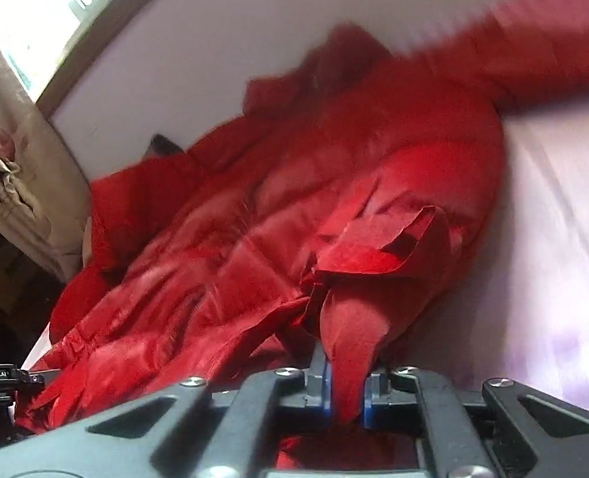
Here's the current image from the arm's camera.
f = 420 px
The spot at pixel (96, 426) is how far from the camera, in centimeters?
7 cm
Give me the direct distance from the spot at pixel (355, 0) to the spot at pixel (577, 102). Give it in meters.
0.51 m
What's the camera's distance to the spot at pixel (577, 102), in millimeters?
245 mm
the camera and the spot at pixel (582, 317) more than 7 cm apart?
yes
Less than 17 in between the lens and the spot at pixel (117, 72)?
no
